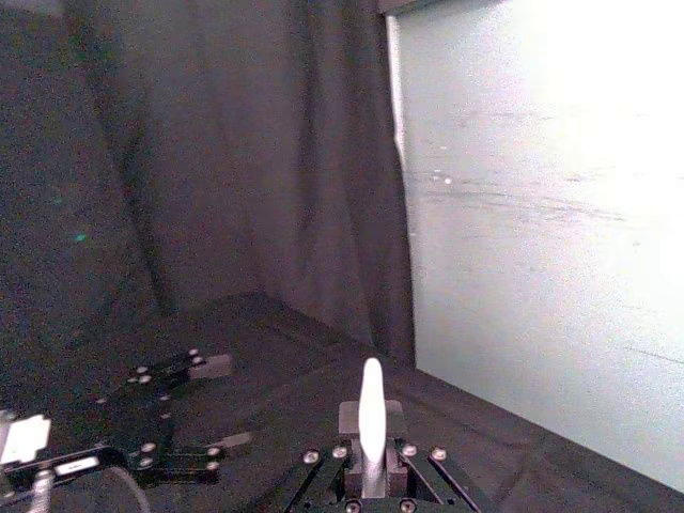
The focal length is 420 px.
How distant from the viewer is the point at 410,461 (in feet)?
0.427

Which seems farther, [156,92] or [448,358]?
[448,358]

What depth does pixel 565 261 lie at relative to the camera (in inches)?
25.73

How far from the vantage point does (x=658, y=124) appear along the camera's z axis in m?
0.521

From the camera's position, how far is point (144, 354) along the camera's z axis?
64.1 centimetres

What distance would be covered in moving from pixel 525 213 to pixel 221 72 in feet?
1.809

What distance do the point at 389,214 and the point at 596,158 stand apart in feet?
1.202

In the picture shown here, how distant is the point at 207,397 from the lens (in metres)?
0.523

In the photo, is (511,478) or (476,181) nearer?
(511,478)

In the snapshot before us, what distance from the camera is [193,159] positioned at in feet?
2.353

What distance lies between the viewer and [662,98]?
1.679 feet

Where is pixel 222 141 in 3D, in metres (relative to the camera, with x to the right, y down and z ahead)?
(-0.207, -0.202, 0.733)

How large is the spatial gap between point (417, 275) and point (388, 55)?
437mm

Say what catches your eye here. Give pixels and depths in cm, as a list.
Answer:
- spoon handle [372, 407]: 14.4 cm

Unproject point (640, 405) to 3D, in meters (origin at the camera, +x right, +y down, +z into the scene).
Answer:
(0.453, 0.225, 0.631)

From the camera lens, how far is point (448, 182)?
777 millimetres

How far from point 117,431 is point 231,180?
54.1 centimetres

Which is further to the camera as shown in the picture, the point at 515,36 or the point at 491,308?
the point at 491,308
